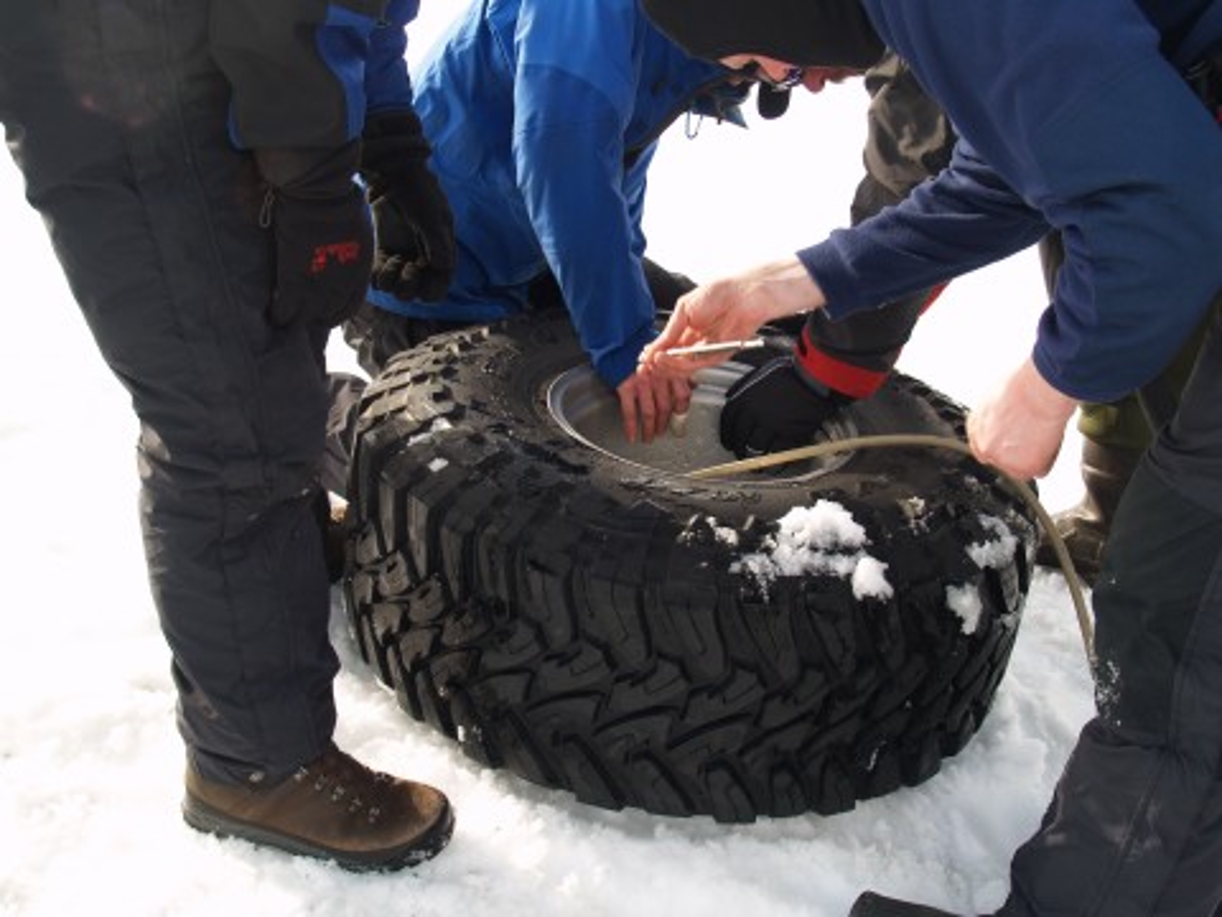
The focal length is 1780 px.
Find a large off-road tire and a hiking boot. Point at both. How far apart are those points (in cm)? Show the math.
Large off-road tire: at (670, 587), depth ≈ 199.3 cm
Hiking boot: at (327, 813), depth ≈ 204.2 cm
Difference in the image plane ≈ 47.2 cm
Depth difference = 204.2 − 199.3 = 4.9 cm
Straight-line distance = √(difference in the image plane² + depth difference²) = √(47.2² + 4.9²) = 47.5 cm
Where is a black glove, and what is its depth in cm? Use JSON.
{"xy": [406, 210], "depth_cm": 240.8}
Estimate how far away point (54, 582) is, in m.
2.495
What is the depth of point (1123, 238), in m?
1.557
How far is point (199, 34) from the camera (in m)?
1.728
